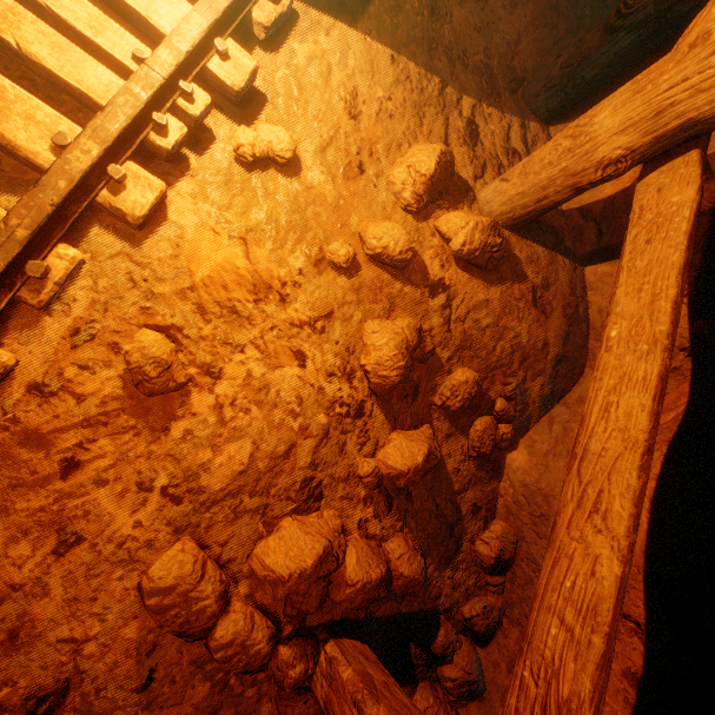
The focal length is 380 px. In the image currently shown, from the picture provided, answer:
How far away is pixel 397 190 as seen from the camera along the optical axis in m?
2.09

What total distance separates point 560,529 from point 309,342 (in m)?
1.23

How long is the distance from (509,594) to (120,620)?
6.23 feet

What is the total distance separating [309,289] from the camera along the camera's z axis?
1855 mm

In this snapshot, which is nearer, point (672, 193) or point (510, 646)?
point (672, 193)

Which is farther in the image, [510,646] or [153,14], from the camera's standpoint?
[510,646]

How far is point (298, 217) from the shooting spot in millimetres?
1929

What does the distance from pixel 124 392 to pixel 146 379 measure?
120 millimetres

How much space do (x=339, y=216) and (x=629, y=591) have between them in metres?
2.22

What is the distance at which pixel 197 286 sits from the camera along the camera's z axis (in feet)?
5.30

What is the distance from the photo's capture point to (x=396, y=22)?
2.21 metres

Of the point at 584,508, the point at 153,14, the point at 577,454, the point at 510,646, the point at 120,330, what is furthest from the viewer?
the point at 510,646

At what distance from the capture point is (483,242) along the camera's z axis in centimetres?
207

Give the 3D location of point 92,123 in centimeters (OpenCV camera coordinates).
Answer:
(-94, -83, 136)

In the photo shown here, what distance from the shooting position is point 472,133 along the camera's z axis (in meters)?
2.52

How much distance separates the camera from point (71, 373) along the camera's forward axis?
138cm

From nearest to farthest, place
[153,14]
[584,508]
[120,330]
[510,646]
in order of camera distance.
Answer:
1. [584,508]
2. [120,330]
3. [153,14]
4. [510,646]

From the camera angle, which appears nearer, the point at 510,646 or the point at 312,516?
the point at 312,516

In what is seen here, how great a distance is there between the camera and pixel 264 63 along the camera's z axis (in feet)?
6.38

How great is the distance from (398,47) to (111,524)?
9.18 feet

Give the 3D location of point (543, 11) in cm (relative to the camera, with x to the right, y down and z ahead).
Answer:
(147, -273, 294)

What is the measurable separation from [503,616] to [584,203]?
8.89 ft

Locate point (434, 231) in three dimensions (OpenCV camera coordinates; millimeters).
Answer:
(452, -743, 2208)
